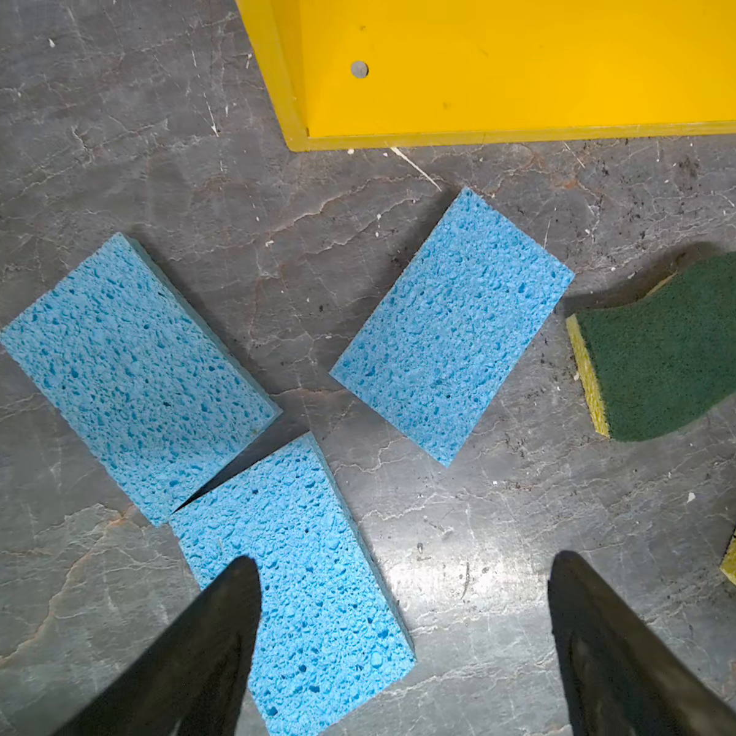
What's the real length of the pitted light-blue sponge at (122, 356), longest dimension in metres? Just the number. Answer: 0.118
